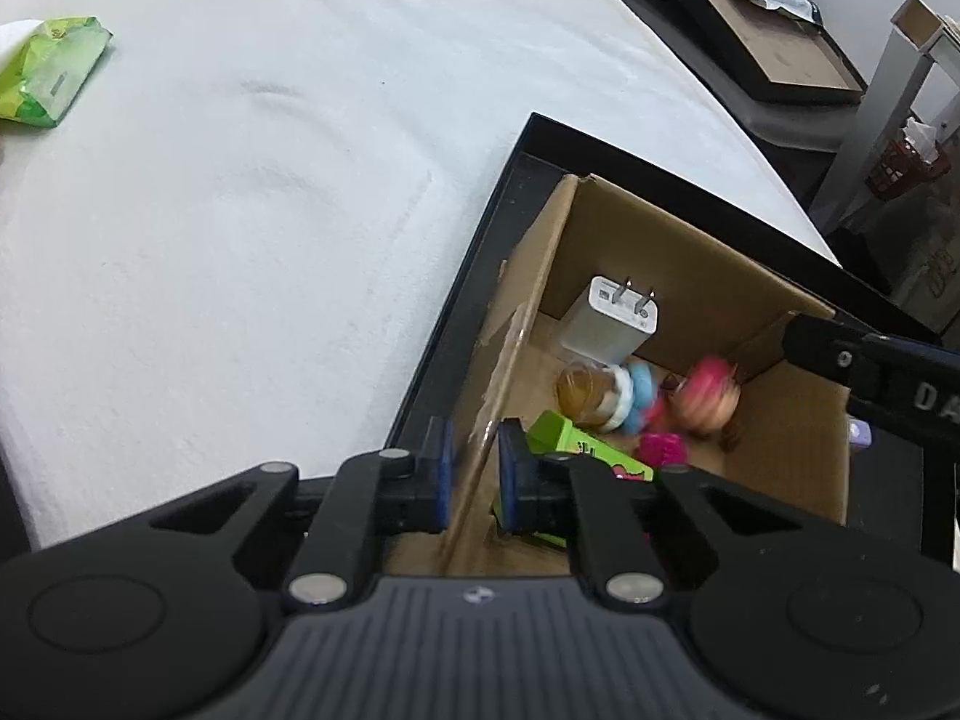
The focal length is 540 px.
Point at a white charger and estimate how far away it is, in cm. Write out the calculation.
Location: (610, 320)
Edges: (590, 358), (630, 283)
Size in pixels = sqrt((630 - 590)**2 + (358 - 283)**2) = 85 px
Physical size ~ 4.1 cm
Depth = focal length * physical size / size in pixels = 540 * 4.1 / 85 = 26.0 cm
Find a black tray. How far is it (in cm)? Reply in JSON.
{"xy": [900, 487], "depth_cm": 30.0}
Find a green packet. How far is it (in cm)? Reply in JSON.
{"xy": [40, 81], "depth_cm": 26.2}
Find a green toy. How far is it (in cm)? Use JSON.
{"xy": [553, 434], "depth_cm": 20.4}
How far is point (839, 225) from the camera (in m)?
0.695
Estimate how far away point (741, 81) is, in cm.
55.2
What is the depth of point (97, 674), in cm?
3.6
